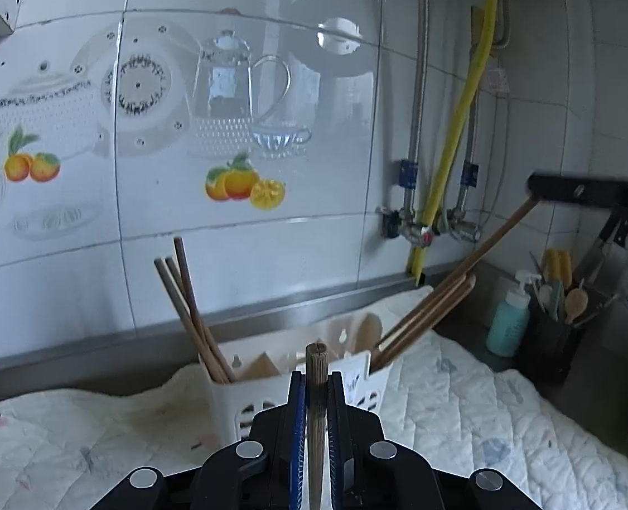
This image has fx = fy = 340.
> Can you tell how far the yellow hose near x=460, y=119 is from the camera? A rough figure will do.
45 cm
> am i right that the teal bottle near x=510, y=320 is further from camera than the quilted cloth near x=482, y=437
yes
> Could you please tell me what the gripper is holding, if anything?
A thin wooden stick
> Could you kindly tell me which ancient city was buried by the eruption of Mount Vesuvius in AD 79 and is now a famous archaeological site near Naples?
That city was Pompeii.
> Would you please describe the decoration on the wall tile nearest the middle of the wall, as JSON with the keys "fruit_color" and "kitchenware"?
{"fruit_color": "orange", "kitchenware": ["pitcher", "cup"]}
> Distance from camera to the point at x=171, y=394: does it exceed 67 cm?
no
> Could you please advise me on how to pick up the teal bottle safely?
Grip it gently around the body and keep it upright, without pressing down on its top.
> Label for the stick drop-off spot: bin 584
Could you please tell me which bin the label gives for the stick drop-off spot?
The label gives bin 584 for the stick drop-off spot.
